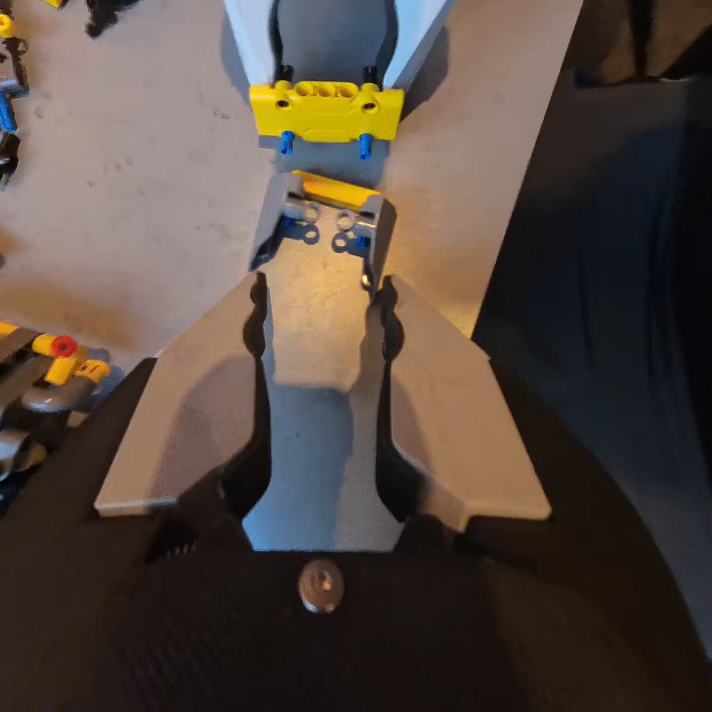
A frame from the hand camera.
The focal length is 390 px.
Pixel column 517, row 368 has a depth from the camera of 31.1 cm.
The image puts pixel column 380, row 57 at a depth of 13.8 cm.
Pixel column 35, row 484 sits 6.4 cm from the camera.
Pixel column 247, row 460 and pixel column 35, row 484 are 3.5 cm apart.
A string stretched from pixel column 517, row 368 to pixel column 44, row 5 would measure 34.9 cm.
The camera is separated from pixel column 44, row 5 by 14.5 cm.
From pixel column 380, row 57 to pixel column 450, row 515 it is 15.7 cm.
